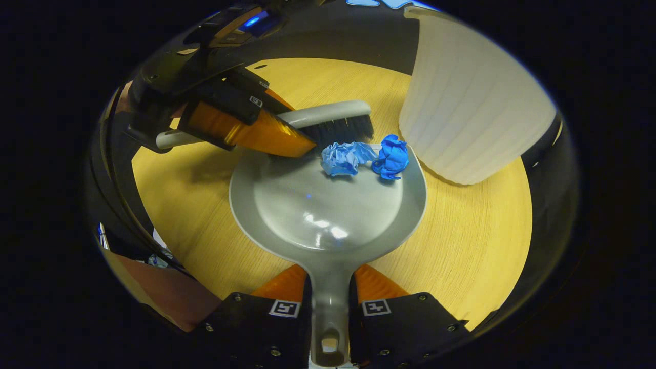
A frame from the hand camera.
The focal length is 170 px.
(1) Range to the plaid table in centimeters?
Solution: not in frame
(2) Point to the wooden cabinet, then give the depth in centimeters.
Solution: no wooden cabinet in this image
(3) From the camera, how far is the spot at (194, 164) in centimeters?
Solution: 23.1
